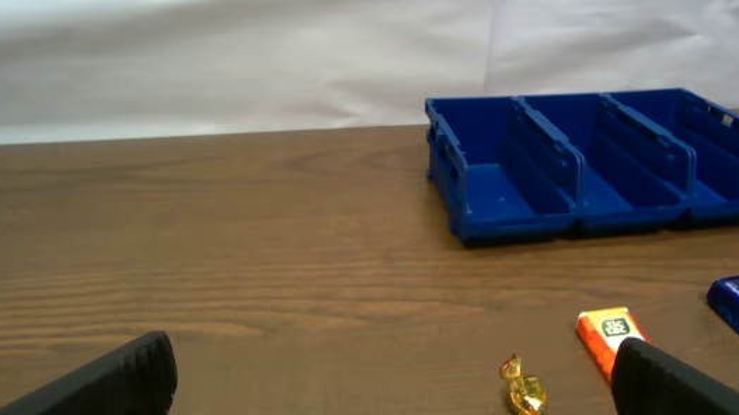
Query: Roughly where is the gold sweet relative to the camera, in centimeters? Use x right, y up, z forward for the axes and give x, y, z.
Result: (8.0, -11.5, 25.9)
